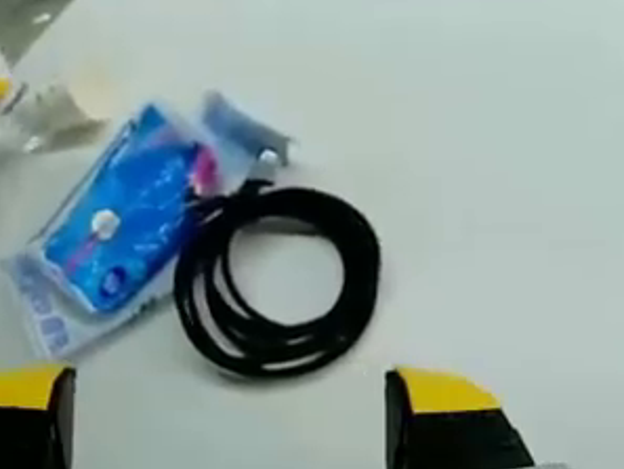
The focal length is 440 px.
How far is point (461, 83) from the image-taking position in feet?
0.942

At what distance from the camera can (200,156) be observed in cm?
28.0

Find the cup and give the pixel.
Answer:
[78, 102]

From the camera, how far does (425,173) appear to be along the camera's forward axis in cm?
25.8

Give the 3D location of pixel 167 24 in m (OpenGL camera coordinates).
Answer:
(-0.164, 0.244, -0.456)

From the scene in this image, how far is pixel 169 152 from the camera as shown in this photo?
0.284m

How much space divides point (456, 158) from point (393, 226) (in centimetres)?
5.9

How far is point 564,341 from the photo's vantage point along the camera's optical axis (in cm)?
18.7

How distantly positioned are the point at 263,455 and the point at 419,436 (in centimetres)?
13.5

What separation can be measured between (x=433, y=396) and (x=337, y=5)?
0.375m

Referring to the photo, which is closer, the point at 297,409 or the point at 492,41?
the point at 297,409

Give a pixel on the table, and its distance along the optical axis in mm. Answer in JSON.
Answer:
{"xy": [534, 57], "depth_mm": 281}

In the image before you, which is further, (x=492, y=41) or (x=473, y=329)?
(x=492, y=41)

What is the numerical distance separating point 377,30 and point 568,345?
0.921ft

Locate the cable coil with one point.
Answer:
[276,280]

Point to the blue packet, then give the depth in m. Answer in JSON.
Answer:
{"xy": [114, 230], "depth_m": 0.268}

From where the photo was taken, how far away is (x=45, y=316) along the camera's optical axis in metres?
0.249

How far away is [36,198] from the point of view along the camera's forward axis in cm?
34.5

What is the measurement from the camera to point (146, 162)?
28.1cm

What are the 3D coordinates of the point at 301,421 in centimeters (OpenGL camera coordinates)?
(-0.1, -9.0, -20.1)

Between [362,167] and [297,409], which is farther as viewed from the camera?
[362,167]
